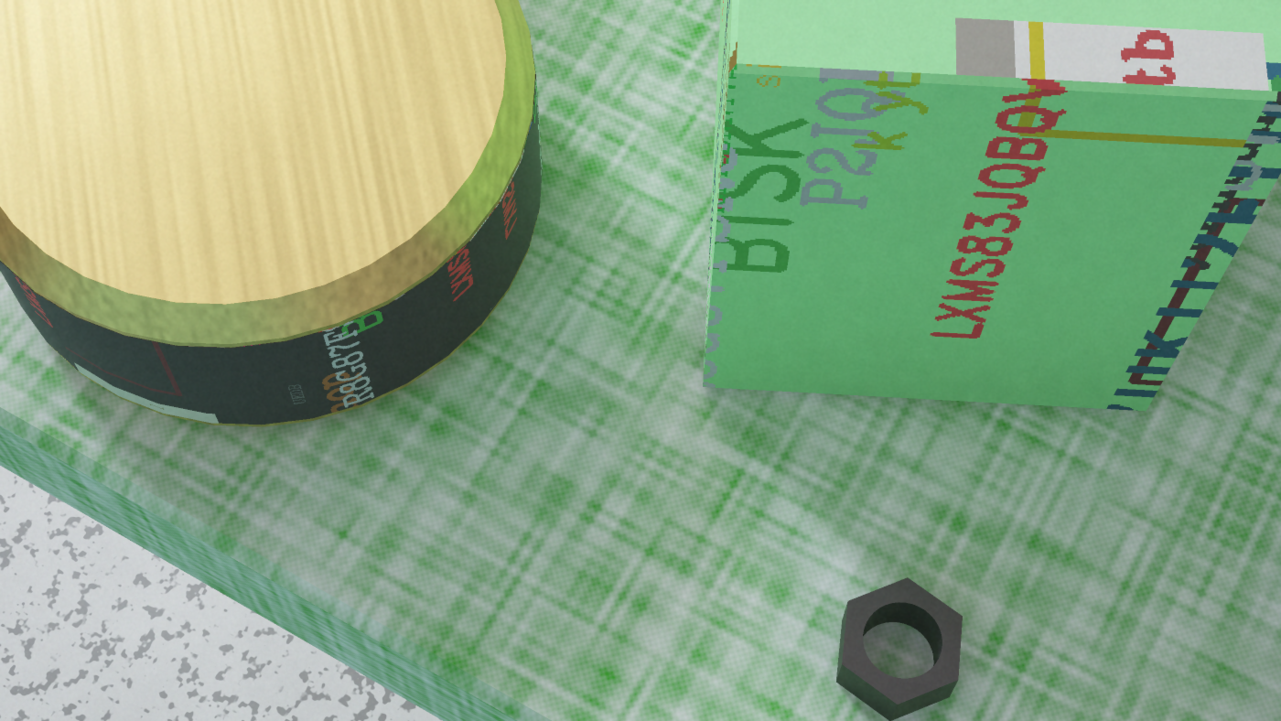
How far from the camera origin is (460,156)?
0.274 m

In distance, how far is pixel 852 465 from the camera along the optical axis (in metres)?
0.291

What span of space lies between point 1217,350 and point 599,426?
0.314 ft

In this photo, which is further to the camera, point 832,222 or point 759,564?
point 759,564

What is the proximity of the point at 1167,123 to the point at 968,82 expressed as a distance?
0.081 ft

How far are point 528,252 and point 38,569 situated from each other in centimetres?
98.5

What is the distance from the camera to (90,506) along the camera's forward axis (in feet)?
1.015

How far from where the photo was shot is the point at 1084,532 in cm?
28.7

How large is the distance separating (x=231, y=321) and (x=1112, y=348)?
4.83 inches

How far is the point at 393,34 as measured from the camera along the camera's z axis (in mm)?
283

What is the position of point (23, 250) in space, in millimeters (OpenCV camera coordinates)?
(-85, -15, 268)

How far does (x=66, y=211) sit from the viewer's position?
0.883ft

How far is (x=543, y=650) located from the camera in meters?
0.278

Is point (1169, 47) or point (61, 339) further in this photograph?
point (61, 339)

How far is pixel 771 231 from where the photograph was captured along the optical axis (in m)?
0.253

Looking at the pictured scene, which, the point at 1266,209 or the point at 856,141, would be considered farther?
the point at 1266,209

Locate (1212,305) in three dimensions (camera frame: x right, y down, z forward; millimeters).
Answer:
(89, -9, 304)
